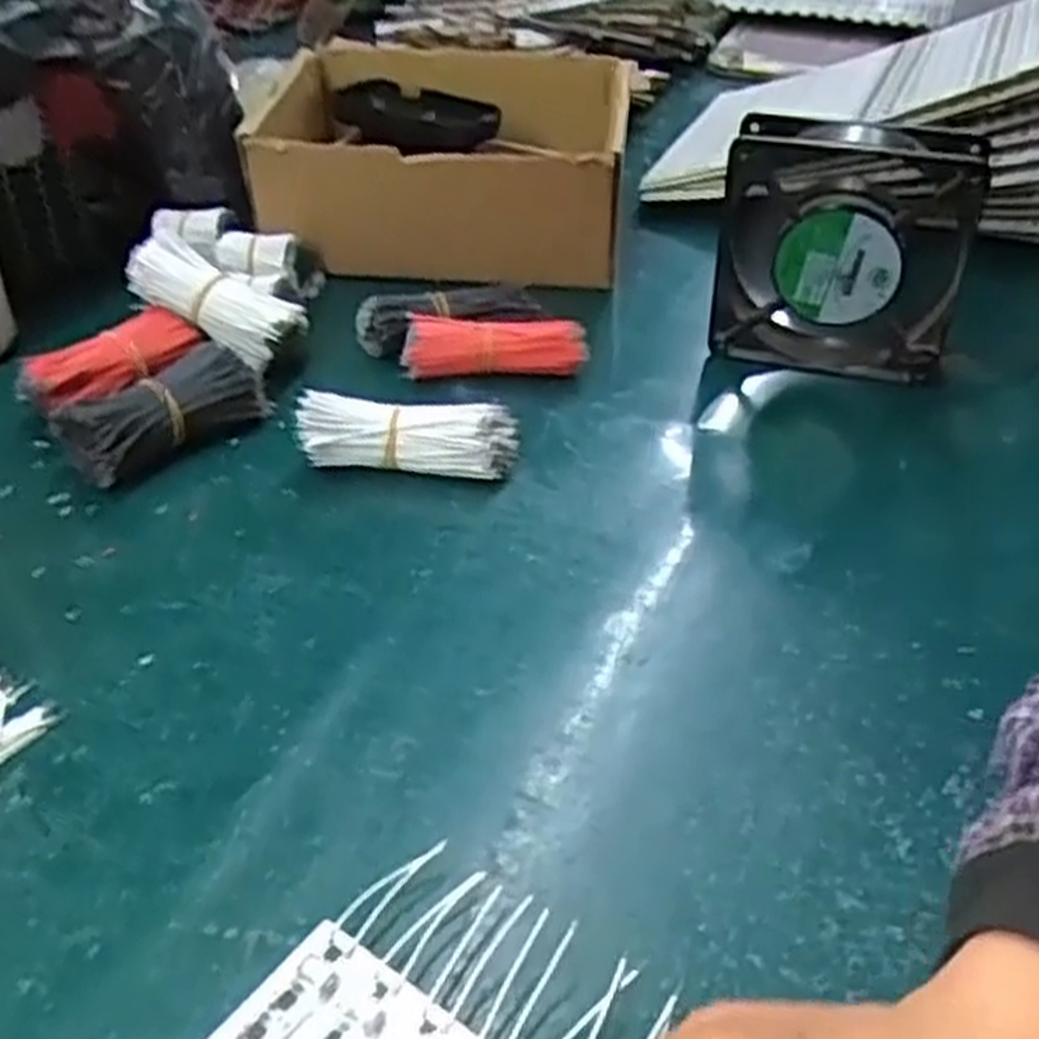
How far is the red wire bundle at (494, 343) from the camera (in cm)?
56.5
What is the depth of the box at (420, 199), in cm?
72.8
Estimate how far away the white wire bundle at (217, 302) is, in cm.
57.0
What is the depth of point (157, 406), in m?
0.495
